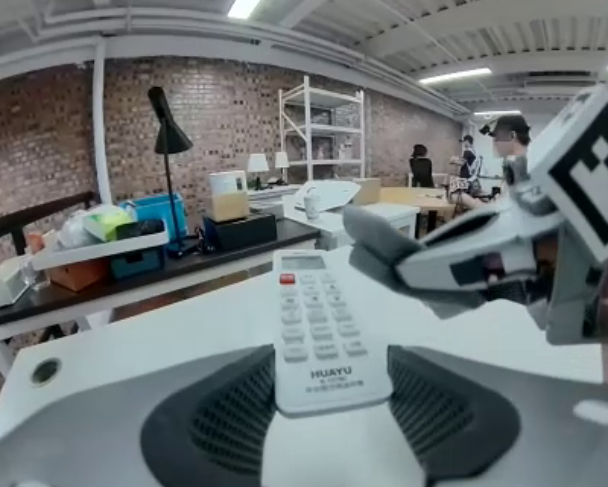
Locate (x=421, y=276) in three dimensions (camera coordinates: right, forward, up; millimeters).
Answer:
(88, 158, -25)

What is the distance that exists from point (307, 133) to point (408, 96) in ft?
10.21

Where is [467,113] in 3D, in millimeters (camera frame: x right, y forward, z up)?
(4064, 4459, 3272)

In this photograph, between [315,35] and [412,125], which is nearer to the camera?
[315,35]

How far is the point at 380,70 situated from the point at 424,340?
4.05 metres

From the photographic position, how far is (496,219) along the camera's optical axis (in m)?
0.12

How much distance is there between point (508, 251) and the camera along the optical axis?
105 mm

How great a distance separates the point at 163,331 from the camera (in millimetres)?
336

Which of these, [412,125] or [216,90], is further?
[412,125]

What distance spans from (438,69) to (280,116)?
3238 millimetres

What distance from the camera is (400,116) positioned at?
3902mm

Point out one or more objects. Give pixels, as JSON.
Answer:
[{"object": "white remote control", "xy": [321, 335]}]

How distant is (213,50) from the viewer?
2054mm

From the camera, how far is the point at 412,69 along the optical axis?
11.428 ft

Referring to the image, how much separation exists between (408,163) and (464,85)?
2211mm

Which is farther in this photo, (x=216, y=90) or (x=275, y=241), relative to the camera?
(x=216, y=90)

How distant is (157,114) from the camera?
54.4 centimetres

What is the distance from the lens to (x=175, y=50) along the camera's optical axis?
185.3cm
